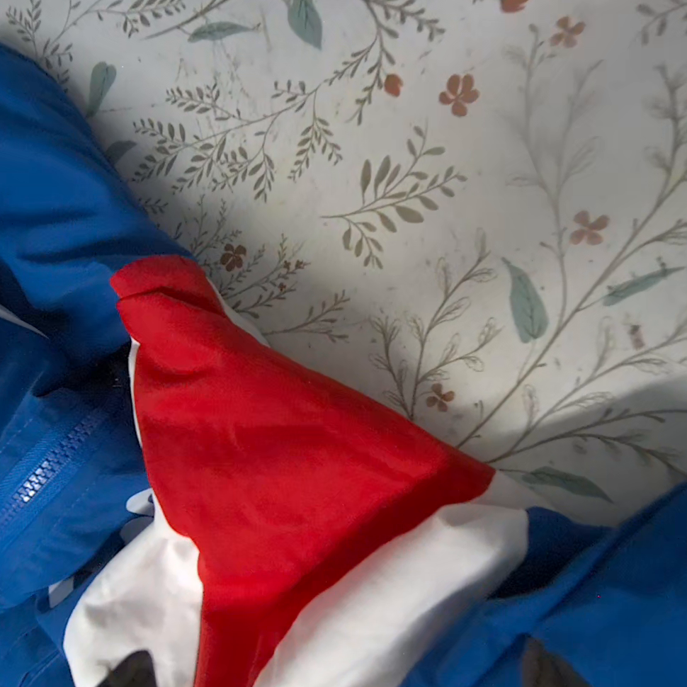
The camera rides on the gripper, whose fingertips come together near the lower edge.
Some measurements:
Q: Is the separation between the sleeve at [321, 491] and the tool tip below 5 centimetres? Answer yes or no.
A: No
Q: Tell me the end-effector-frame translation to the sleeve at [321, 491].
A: 1.3 centimetres left, 2.5 centimetres down, 9.4 centimetres forward
